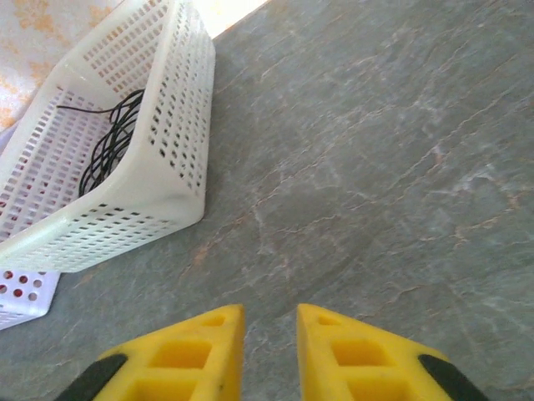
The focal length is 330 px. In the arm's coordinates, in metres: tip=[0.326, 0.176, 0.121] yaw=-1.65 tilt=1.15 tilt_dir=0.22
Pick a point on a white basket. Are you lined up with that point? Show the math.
White basket: at (52, 230)
Spot straight below the gripper: (384, 364)
Gap right in the image ~ -0.167 m
Gap up in the image ~ 0.079 m
Image right, in the arm's axes = (cos(yaw), sin(yaw)) = (cos(-1.65), sin(-1.65)) = (-0.079, -0.997)
Image up, in the arm's axes = (-sin(yaw), cos(yaw)) = (0.997, -0.079)
Move = gap right * image right + gap up * image up = -0.167 * (-0.079, -0.997) + 0.079 * (0.997, -0.079) = (0.092, 0.160) m
Target = tip + move = (0.326, 0.176) + (0.092, 0.160) = (0.418, 0.336) m
Distance to move = sqrt(0.092**2 + 0.160**2) = 0.185 m
Lined up (within 0.02 m)? 0.185 >= 0.02, so no
